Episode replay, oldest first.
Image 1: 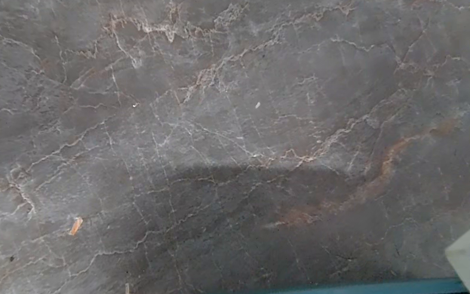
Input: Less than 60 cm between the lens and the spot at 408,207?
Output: Yes
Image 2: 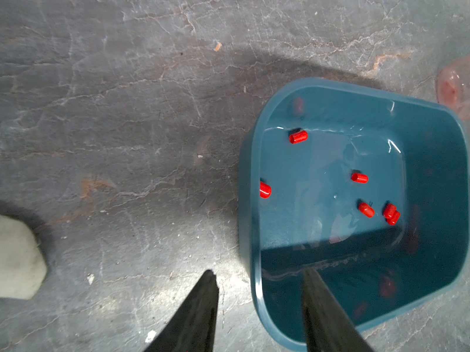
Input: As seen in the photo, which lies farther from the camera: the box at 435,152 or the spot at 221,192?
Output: box at 435,152
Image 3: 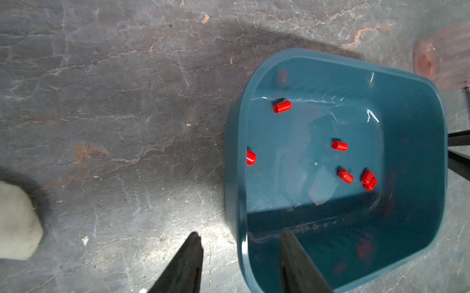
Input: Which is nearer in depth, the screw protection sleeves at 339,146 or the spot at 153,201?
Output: spot at 153,201
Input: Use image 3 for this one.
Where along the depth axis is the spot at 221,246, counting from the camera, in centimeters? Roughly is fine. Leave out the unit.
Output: 17
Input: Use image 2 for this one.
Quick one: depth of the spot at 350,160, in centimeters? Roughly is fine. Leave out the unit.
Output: 21
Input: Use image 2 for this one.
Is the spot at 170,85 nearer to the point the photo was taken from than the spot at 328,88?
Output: No
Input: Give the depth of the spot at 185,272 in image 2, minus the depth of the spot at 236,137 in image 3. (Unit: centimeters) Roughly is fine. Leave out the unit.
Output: 6
